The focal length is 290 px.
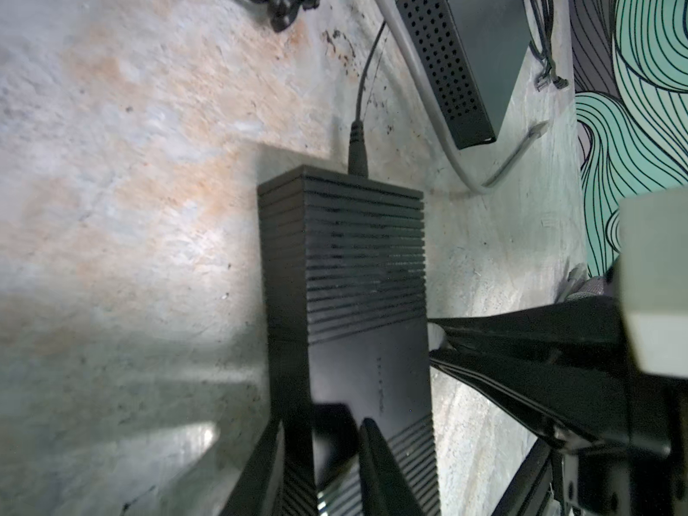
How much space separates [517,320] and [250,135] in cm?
13.6

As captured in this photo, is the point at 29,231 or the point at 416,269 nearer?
the point at 29,231

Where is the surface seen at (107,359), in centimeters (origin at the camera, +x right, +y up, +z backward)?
(-6.2, -2.5, -6.9)

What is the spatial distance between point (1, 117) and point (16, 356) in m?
0.051

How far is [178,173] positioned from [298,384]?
7.0 centimetres

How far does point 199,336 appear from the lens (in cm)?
8.6

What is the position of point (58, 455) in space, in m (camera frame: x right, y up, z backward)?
(-0.068, -0.044, -0.061)

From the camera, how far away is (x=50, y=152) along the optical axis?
64mm

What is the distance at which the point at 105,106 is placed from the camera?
73mm

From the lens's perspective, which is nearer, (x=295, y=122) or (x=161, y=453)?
(x=161, y=453)

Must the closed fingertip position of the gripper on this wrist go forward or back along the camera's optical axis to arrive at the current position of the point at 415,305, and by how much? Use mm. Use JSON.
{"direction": "forward", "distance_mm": 29}

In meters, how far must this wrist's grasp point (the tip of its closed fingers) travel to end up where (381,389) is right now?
0.027

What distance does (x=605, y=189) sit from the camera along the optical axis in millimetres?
632

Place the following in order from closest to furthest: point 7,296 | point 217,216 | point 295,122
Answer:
1. point 7,296
2. point 217,216
3. point 295,122

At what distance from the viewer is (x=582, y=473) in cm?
13.4

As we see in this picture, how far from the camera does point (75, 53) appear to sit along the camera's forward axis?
6.9 cm

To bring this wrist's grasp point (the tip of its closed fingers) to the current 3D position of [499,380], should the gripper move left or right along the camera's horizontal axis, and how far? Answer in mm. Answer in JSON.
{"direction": "right", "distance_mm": 77}

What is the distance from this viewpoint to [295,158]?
0.117 m

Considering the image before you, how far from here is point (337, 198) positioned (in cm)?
9.5

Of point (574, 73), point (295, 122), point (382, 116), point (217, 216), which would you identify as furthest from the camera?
point (574, 73)

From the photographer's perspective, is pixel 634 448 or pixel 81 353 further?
pixel 634 448

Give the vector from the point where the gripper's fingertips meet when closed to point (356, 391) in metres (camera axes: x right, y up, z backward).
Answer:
(0.013, 0.012, -0.002)

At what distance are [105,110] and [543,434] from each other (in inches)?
8.21

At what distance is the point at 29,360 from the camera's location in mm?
59

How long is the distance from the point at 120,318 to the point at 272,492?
5.7 cm

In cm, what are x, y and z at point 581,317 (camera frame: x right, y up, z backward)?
(9.6, -2.3, -12.8)

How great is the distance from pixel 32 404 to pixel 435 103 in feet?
0.769
